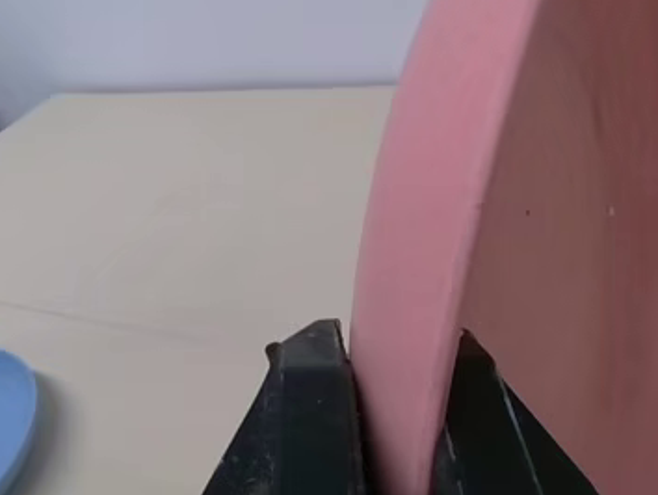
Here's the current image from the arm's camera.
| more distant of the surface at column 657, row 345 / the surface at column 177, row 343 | the surface at column 177, row 343 |
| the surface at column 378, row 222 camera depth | 7.5 cm |
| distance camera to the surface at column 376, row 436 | 7.0 cm |
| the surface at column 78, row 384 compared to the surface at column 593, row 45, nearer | the surface at column 593, row 45 |
